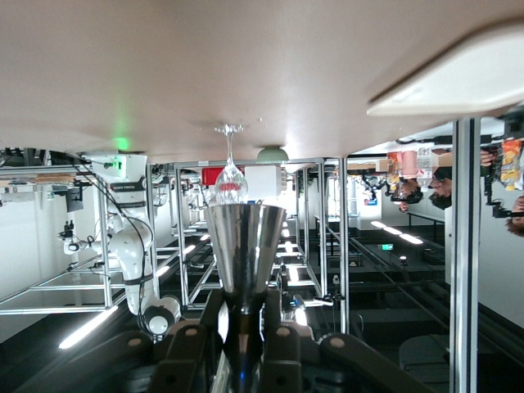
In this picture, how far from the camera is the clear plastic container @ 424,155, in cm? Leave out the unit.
164.9
